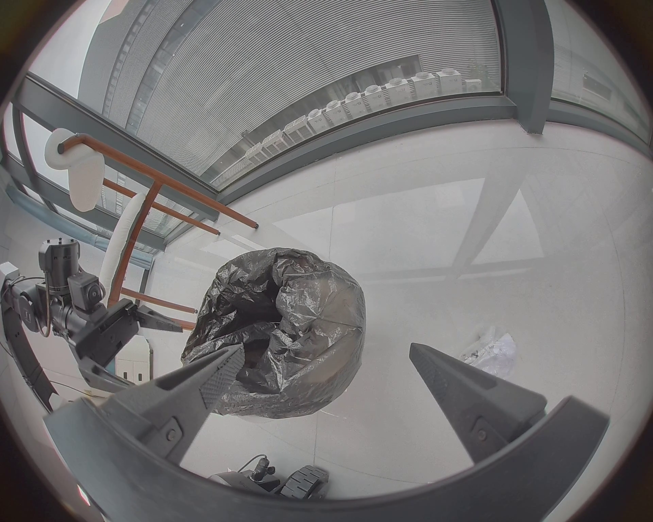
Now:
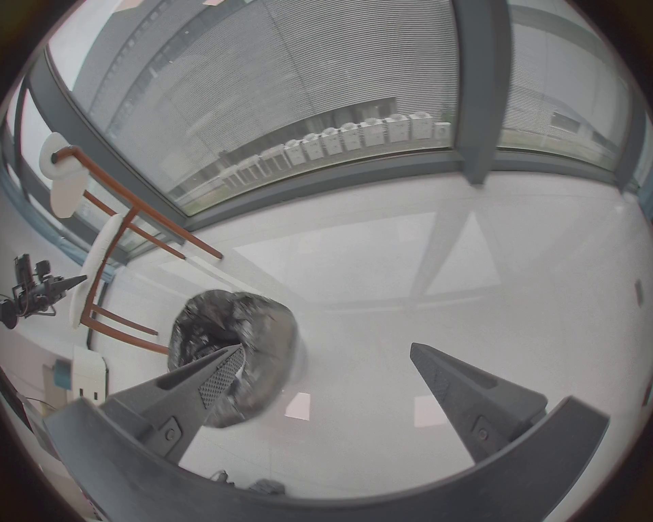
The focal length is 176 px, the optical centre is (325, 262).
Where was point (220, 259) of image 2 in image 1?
[256, 229]
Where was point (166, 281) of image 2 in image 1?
[202, 258]
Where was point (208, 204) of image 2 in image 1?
[237, 175]
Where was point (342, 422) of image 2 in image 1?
[399, 404]
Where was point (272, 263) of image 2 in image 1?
[313, 226]
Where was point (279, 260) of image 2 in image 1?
[320, 221]
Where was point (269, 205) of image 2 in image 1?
[302, 166]
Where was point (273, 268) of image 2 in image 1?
[315, 231]
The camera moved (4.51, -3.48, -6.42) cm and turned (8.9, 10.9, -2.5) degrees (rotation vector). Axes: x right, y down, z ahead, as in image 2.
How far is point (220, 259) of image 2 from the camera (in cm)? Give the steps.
In image 1: (256, 229)
Lens distortion: too large to triangulate
Depth by eye ~ 68.6 cm
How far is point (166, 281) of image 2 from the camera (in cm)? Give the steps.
In image 1: (202, 258)
Lens distortion: too large to triangulate
Depth by eye ~ 79.0 cm
